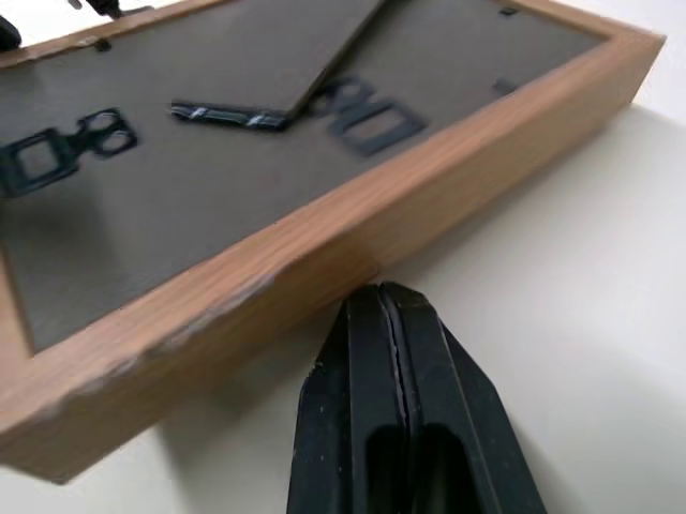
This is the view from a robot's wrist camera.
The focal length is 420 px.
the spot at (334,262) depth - 8cm
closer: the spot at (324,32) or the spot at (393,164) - the spot at (393,164)
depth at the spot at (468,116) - 10cm
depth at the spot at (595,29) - 12cm
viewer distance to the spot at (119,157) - 11cm
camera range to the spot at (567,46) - 12cm
